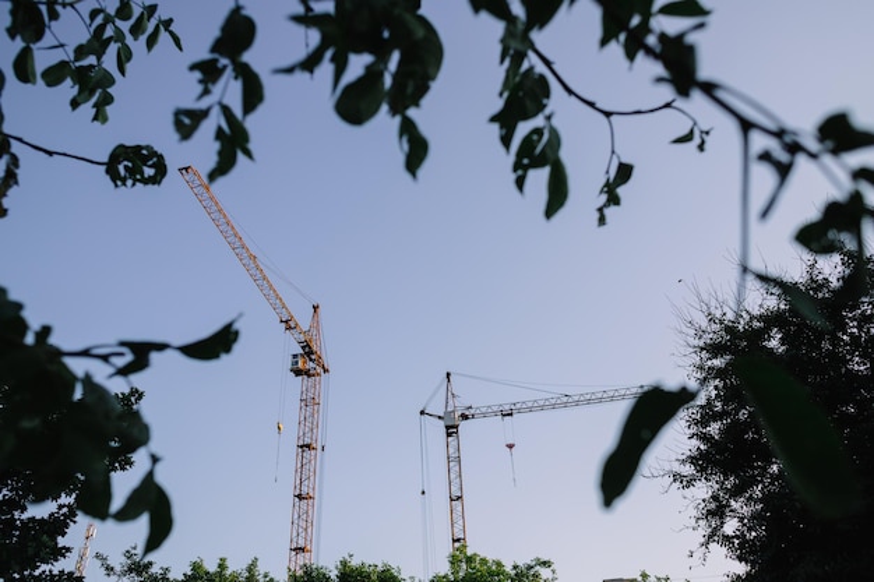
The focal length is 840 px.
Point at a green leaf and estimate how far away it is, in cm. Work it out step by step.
Position in the image: (800, 437)
Opposite edges: (749, 356), (848, 514)
Size in the image = √((848 − 749)² + (514 − 356)²) = 186 px
Real size ≈ 8.0 cm
Depth = focal length × real size ÷ size in the image = 840 × 8.0 ÷ 186 = 36.1 cm
